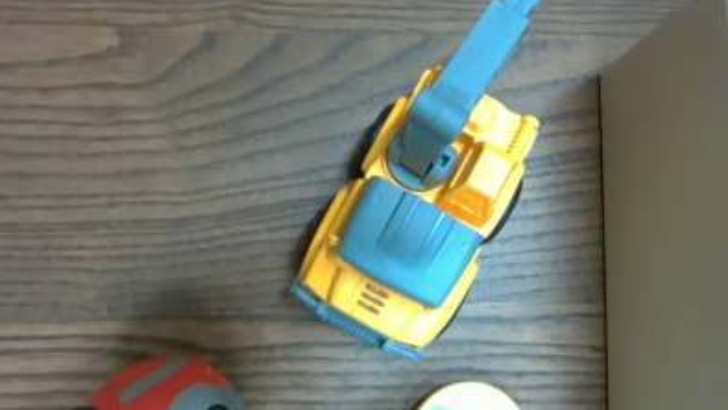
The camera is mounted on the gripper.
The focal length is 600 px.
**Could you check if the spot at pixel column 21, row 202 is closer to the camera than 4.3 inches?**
No

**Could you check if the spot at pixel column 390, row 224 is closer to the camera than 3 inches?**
No

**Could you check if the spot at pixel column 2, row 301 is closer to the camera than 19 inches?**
Yes

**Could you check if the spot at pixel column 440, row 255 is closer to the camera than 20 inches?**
Yes

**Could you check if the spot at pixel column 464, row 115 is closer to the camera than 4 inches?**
No

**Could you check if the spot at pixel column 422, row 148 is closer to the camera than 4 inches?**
No

